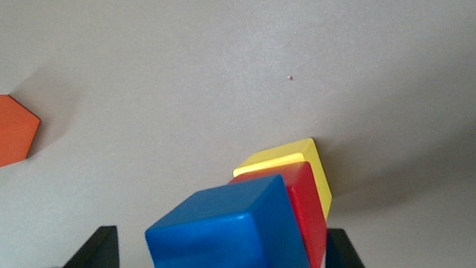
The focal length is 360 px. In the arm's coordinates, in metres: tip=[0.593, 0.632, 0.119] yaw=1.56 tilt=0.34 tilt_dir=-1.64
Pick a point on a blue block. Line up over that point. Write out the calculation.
Blue block: at (227, 250)
Where the gripper would land: (225, 238)
Error right in the image: about 0.011 m
Error up in the image: about 0.008 m, ignoring height (the point only appears below the landing spot because of the viewpoint)
Image right, in the arm's axes = (cos(yaw), sin(yaw)) = (cos(1.56), sin(1.56)) = (0.011, 1.000)
Image up, in the arm's axes = (-sin(yaw), cos(yaw)) = (-1.000, 0.011)
Move = error right * image right + error up * image up = 0.011 * (0.011, 1.000) + 0.008 * (-1.000, 0.011) = (-0.008, 0.011) m
New position = tip + move = (0.593, 0.632) + (-0.008, 0.011) = (0.585, 0.643) m
Distance to move = sqrt((-0.008)^2 + 0.011^2) = 0.014 m
Lined up before moving (within 0.02 m)? 0.014 < 0.02, so yes
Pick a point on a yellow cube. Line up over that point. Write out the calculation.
Yellow cube: at (297, 152)
Where the gripper would land: (225, 238)
Error right in the image: about 0.017 m
Error up in the image: about 0.023 m
Image right, in the arm's axes = (cos(yaw), sin(yaw)) = (cos(1.56), sin(1.56)) = (0.011, 1.000)
Image up, in the arm's axes = (-sin(yaw), cos(yaw)) = (-1.000, 0.011)
Move = error right * image right + error up * image up = 0.017 * (0.011, 1.000) + 0.023 * (-1.000, 0.011) = (-0.023, 0.017) m
New position = tip + move = (0.593, 0.632) + (-0.023, 0.017) = (0.570, 0.649) m
Distance to move = sqrt((-0.023)^2 + 0.017^2) = 0.029 m
Lined up before moving (within 0.02 m)? 0.029 >= 0.02, so no
